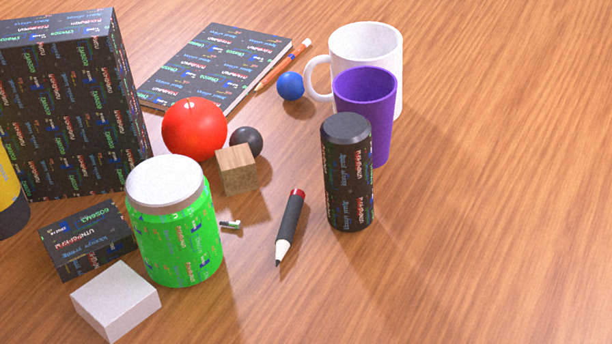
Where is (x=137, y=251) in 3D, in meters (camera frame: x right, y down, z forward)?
(-0.188, 0.089, 0.868)

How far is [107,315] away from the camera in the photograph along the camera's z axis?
76.4 cm

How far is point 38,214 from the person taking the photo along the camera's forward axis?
927 mm

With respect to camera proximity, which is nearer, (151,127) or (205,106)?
(205,106)

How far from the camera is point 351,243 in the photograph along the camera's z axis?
2.794ft

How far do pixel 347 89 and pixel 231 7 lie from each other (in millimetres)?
420

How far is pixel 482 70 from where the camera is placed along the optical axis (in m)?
1.080

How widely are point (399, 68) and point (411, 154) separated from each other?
0.110 m

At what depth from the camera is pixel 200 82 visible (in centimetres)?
108.9

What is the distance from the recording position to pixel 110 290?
31.06 inches

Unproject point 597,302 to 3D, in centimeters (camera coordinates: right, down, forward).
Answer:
(28.8, 12.9, 76.5)

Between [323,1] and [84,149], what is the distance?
1.732ft

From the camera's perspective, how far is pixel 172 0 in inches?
51.41

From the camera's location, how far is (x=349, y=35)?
1.008 metres

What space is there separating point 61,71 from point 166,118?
15.4cm

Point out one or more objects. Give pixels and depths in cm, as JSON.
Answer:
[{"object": "can", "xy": [348, 171], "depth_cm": 79.9}, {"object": "pencil", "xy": [283, 65], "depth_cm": 111.6}, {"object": "marker", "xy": [289, 223], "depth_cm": 85.7}, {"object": "jar", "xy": [173, 220], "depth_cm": 75.2}]

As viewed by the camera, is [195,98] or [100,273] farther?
[195,98]
